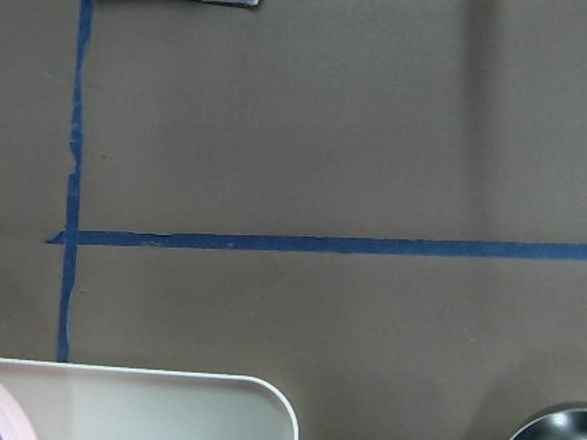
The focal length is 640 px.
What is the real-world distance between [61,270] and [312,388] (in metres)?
0.192

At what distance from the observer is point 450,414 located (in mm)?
405

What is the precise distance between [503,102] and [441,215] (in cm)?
8.2

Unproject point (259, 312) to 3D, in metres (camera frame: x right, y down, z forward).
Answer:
(-0.023, 0.062, 0.422)

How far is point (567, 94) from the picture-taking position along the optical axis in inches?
16.46

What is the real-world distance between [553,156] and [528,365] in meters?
0.131

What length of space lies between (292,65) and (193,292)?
16.9 cm

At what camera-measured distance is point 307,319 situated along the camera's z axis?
41.9cm

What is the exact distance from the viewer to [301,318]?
1.374 ft

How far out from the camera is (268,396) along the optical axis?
1.339 feet

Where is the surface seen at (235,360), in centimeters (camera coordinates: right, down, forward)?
(-3.8, 9.4, 42.0)

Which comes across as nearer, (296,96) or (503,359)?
(503,359)

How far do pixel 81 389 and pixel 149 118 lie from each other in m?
0.194

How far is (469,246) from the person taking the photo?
1.359 ft

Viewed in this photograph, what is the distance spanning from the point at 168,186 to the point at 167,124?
44 millimetres

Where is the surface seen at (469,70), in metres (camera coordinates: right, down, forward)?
(0.113, -0.097, 0.425)

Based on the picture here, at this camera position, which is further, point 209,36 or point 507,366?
point 209,36

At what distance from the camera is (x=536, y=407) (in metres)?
0.402

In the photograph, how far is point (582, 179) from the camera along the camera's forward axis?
1.353ft

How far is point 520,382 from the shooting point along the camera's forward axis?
0.404 m
